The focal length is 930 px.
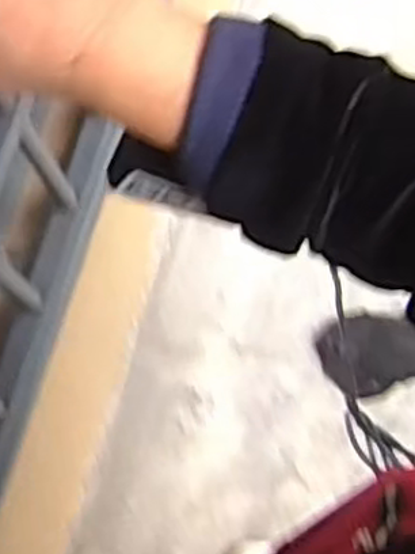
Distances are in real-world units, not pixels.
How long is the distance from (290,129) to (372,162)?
0.122 ft

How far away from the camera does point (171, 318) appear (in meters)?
1.522

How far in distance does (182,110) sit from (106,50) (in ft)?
0.129

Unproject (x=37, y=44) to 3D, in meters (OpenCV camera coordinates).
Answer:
(-0.069, -0.094, 0.374)

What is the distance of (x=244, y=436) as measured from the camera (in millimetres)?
1503

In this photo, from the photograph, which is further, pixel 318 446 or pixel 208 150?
pixel 318 446

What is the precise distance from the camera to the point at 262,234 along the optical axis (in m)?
0.422

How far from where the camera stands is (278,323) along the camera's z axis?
1.503m

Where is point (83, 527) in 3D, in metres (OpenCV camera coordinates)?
(-0.187, 0.379, 1.490)

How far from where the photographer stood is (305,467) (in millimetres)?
1483

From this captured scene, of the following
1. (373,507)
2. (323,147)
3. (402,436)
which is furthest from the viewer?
(402,436)

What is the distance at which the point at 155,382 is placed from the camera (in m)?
1.519

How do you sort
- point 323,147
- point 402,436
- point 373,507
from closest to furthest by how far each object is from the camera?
point 323,147, point 373,507, point 402,436

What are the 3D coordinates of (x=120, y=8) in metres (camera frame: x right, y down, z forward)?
(-0.037, -0.112, 0.383)

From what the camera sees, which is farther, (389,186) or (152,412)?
(152,412)

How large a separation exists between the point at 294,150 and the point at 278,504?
1179 mm

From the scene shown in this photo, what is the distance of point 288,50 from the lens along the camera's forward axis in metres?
0.386

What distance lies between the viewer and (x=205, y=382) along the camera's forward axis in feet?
4.963

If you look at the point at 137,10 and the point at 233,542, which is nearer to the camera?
the point at 137,10

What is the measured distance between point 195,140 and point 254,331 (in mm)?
1142

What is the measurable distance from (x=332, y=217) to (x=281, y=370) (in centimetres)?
112.4

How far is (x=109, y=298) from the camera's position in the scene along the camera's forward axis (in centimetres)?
151.0

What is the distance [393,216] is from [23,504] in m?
1.208
